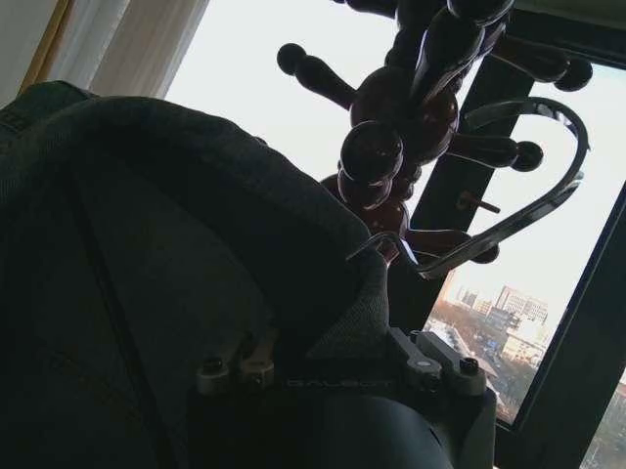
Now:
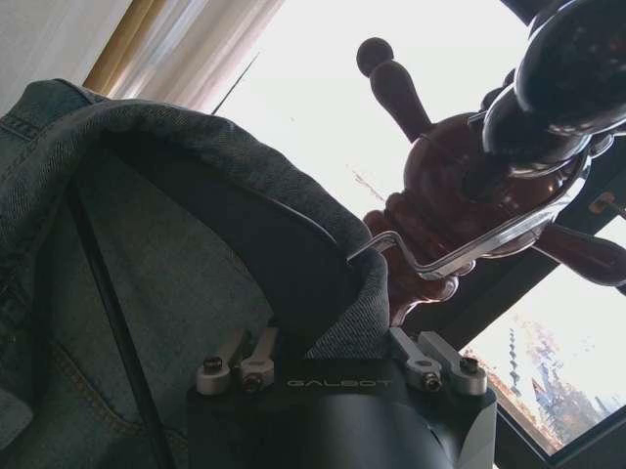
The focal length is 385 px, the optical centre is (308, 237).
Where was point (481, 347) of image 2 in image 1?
hidden
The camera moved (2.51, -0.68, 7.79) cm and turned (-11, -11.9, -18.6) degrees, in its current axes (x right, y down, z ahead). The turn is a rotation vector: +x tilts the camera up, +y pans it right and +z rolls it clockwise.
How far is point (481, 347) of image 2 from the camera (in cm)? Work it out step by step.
Same point in image 1: hidden, so can't triangulate
Depth: about 111.6 cm
